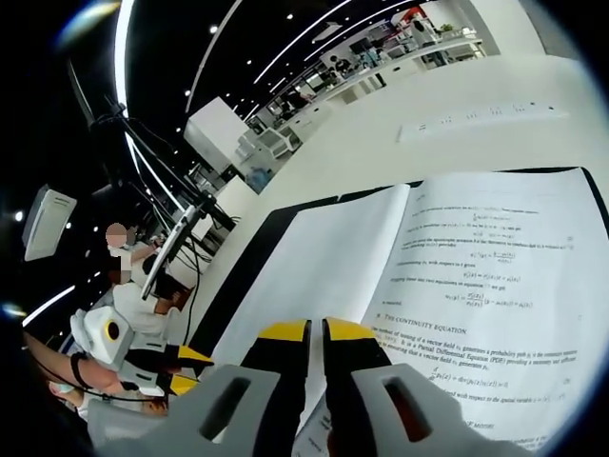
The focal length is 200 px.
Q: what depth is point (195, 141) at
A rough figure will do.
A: 376 cm
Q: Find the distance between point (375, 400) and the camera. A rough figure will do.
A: 4 cm
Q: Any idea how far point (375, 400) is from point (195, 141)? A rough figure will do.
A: 511 cm
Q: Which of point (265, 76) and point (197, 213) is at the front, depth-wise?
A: point (197, 213)
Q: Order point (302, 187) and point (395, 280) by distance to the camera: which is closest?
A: point (395, 280)
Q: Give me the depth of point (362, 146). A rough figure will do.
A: 34 cm
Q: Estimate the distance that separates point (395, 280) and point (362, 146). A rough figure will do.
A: 29 cm
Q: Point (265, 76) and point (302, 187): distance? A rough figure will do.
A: 564 cm
